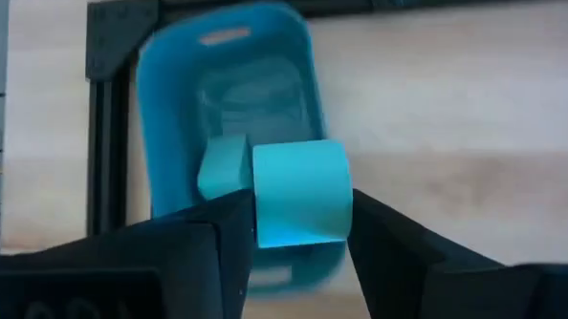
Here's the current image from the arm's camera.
Q1. gripper pushed 26 cm where it points... still short of the teal tray at (x=154, y=80)?
A1. nope

Q2. Find the gripper displacement, left-right and up-down in the camera view, that aligns it with the teal tray at (x=154, y=80). Report lengths in cm. No need to be exact.
A2. left by 9, up by 3

Q3. up or down in the cam view to aim at the light cyan cube at (x=303, y=190)
A3. up

